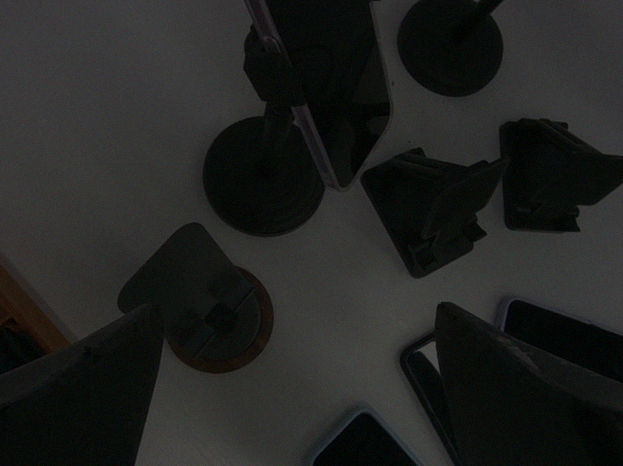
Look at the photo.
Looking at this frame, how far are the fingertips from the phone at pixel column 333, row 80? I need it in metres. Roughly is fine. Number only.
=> 0.15
